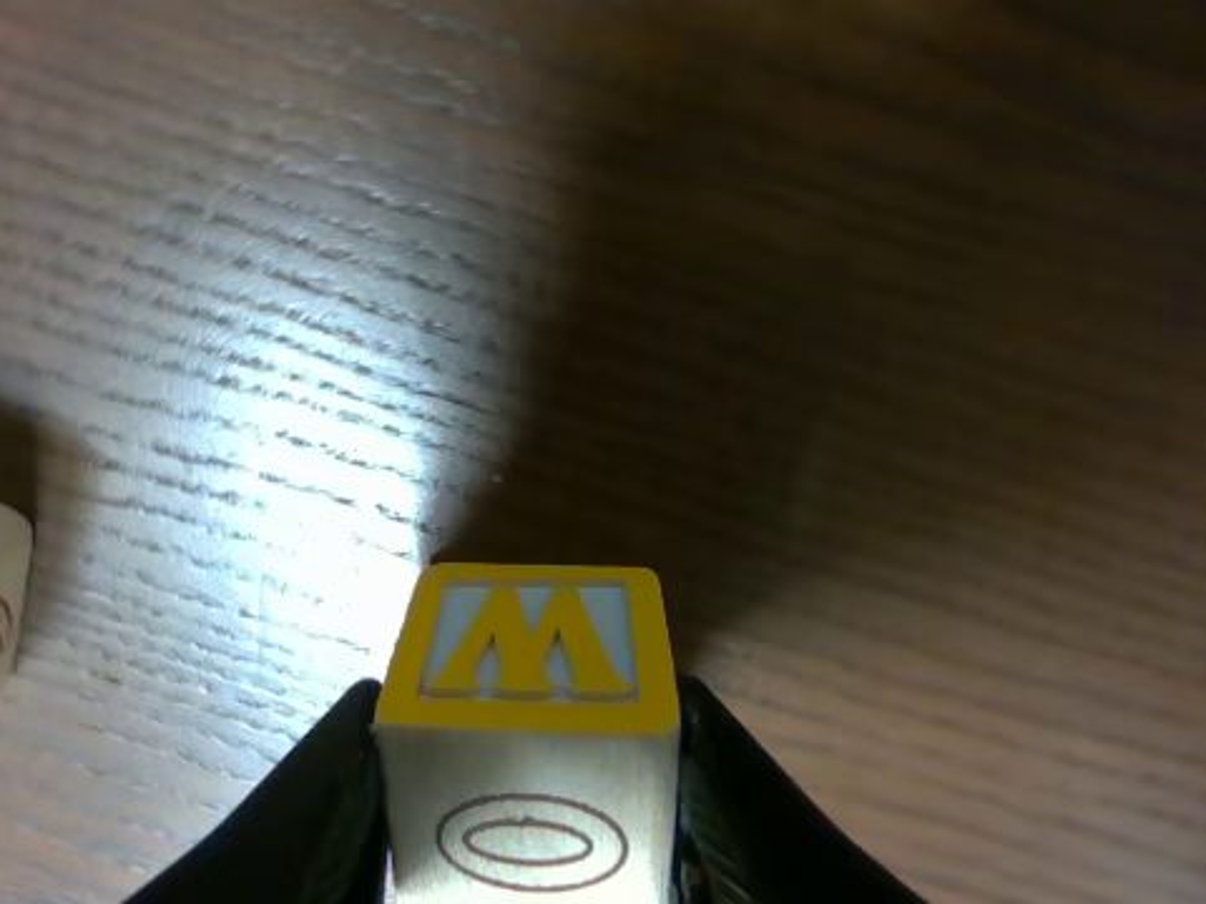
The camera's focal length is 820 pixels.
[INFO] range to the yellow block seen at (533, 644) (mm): 85
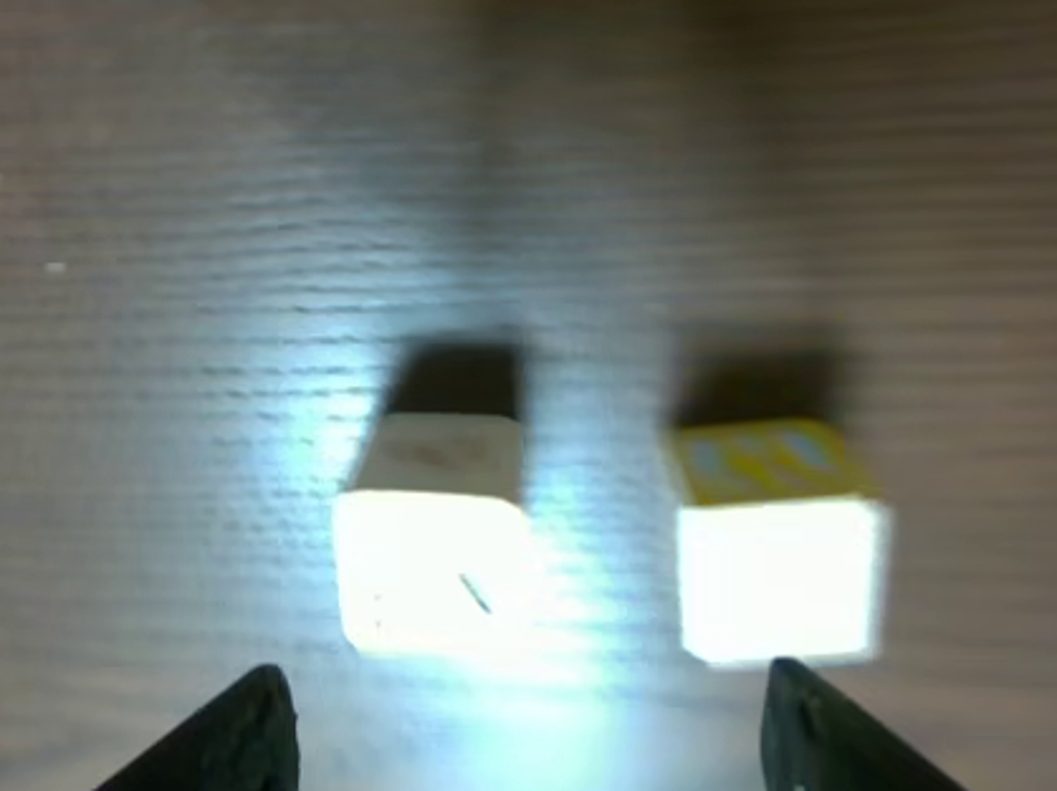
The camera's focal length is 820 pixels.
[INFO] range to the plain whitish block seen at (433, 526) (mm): 130
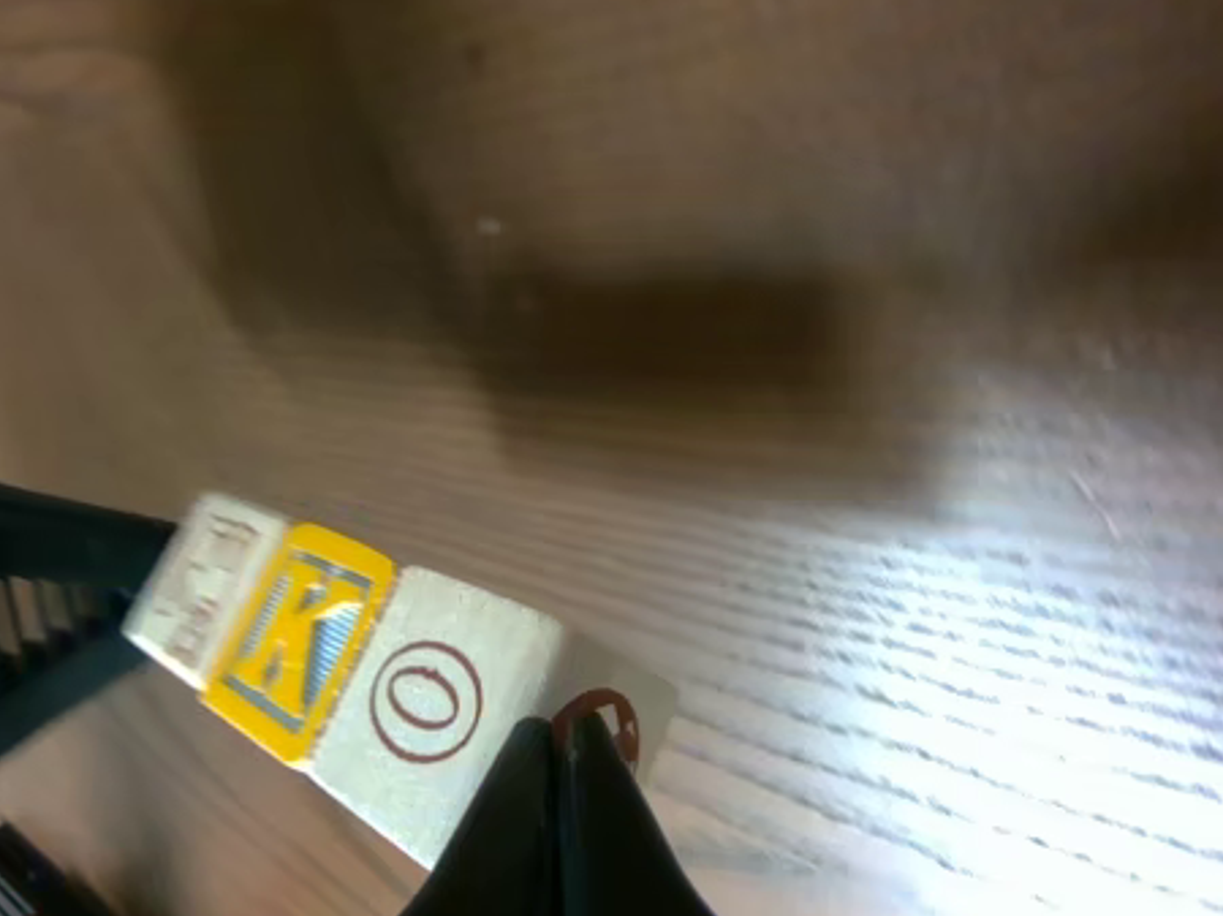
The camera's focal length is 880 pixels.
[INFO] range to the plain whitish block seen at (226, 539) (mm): 152
